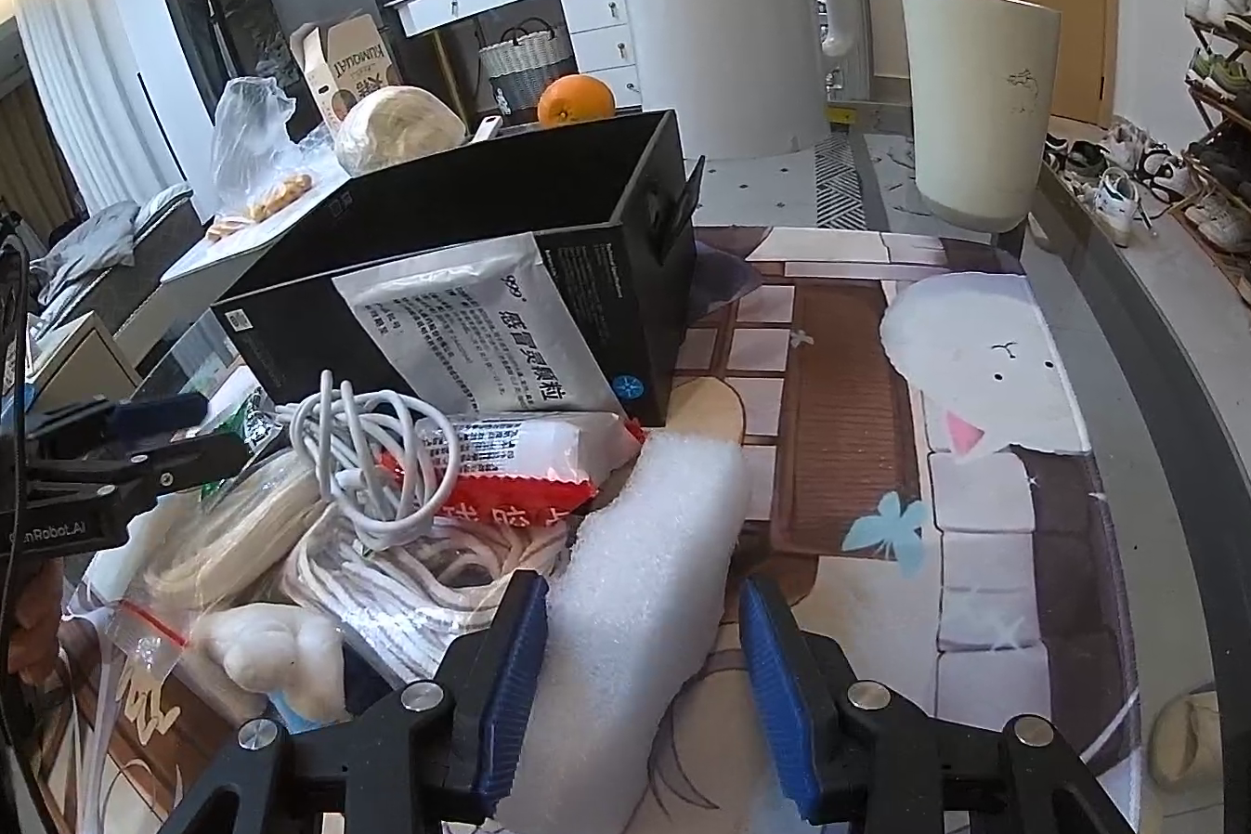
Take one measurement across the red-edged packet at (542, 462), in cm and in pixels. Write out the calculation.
True size ≈ 2.6 cm
Edges: (542, 415), (542, 526)
Apparent size = 526 - 415 = 111 px
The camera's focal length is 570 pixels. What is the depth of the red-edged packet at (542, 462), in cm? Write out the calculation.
Depth = focal length × true size / apparent size = 570 × 2.6 / 111 = 13.4 cm
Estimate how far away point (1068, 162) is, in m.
1.136
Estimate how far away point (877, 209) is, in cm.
27.9
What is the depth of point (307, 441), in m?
0.158
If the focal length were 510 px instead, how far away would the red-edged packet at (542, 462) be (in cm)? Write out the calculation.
Depth = focal length × true size / apparent size = 510 × 2.6 / 111 = 11.9 cm
